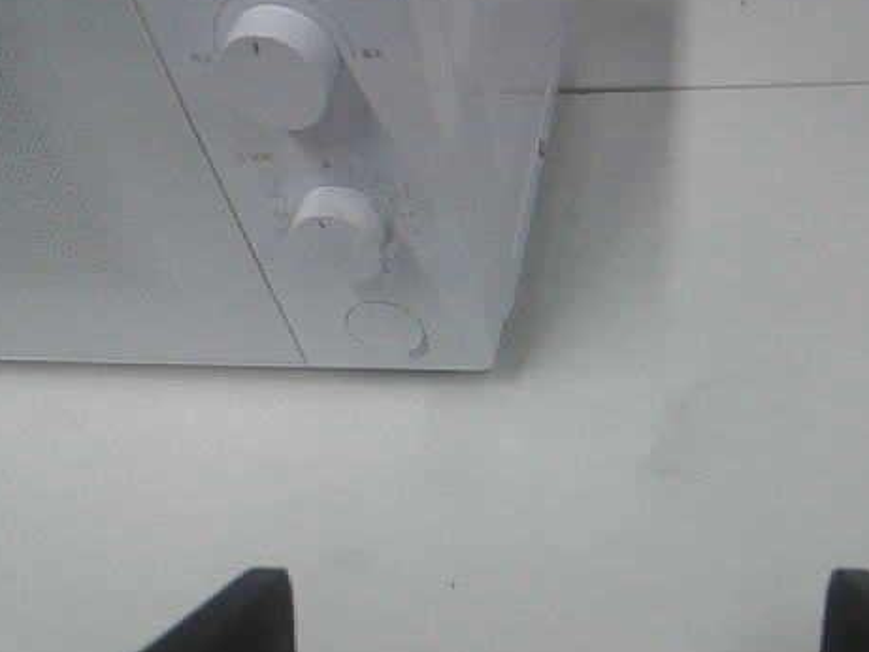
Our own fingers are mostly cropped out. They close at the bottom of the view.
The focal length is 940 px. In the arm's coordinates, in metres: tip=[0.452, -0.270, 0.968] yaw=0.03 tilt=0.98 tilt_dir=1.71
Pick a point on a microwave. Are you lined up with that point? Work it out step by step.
Microwave: at (223, 168)
Where the gripper would land if it went straight down: below the image
Offset right in the image ≈ -0.143 m
Offset up in the image ≈ 0.234 m
Image right, in the arm's axes = (cos(yaw), sin(yaw)) = (cos(0.03), sin(0.03)) = (1.000, 0.030)
Image up, in the arm's axes = (-sin(yaw), cos(yaw)) = (-0.030, 1.000)
Move = offset right × image right + offset up × image up = -0.143 × (1.000, 0.030) + 0.234 × (-0.030, 1.000) = (-0.150, 0.230) m
Target = tip + move = (0.452, -0.270) + (-0.150, 0.230) = (0.302, -0.040) m
Distance to move = √((-0.150)² + 0.230²) = 0.275 m
Lined up (within 0.02 m)? 0.275 ≥ 0.02, so no
